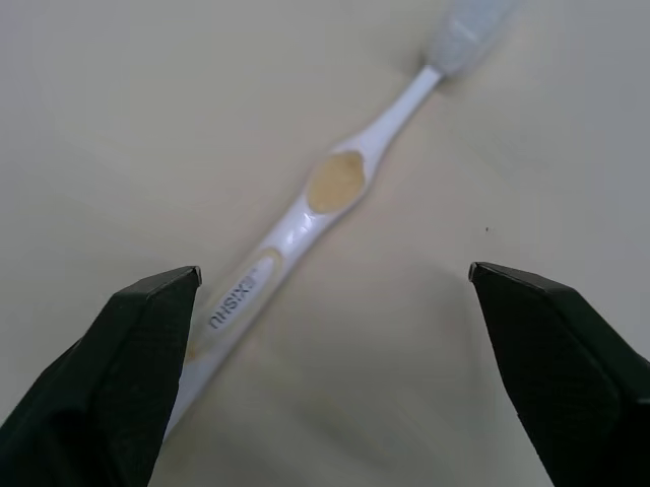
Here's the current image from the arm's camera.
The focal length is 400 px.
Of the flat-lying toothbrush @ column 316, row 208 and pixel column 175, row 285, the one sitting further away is the flat-lying toothbrush @ column 316, row 208.
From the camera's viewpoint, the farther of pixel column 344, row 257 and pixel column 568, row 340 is pixel column 344, row 257.
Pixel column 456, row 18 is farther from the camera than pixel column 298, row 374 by 2.1 centimetres.
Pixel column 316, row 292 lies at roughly 11.2 centimetres from the camera.
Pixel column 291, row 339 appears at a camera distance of 10.9 centimetres.
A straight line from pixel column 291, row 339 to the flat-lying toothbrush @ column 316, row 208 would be 3.7 centimetres long.
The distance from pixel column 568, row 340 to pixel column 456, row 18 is 10.9 centimetres.
